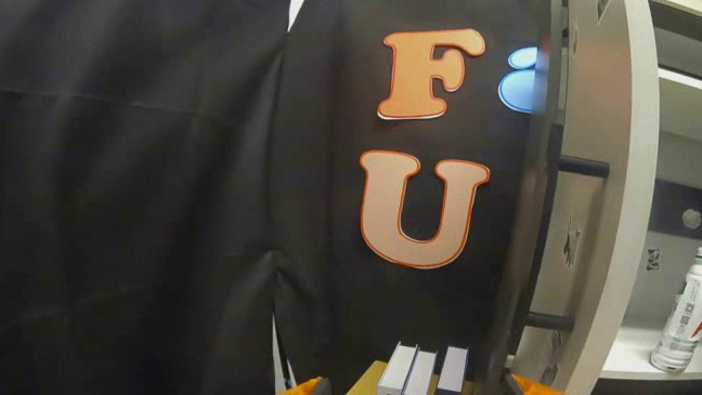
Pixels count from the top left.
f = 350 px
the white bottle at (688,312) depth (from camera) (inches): 10.1
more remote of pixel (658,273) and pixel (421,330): pixel (421,330)
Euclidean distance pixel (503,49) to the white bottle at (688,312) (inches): 32.2
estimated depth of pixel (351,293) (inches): 35.2
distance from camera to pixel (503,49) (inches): 30.8
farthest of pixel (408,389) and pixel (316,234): pixel (316,234)
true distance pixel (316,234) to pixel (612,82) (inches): 33.0
